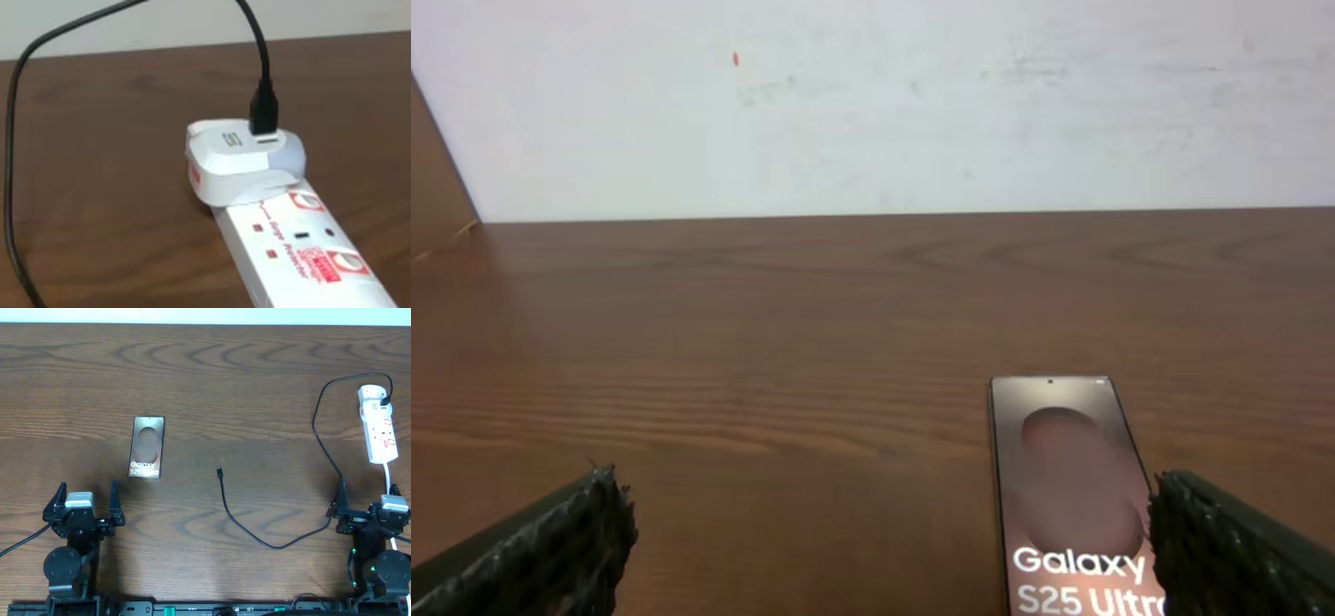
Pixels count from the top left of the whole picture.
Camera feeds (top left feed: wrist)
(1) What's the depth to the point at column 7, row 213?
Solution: ~37 centimeters
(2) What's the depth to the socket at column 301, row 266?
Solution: ~31 centimeters
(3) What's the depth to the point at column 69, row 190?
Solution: ~40 centimeters
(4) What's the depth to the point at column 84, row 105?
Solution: ~51 centimeters
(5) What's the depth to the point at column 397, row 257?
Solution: ~36 centimeters
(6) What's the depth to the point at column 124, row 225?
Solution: ~37 centimeters
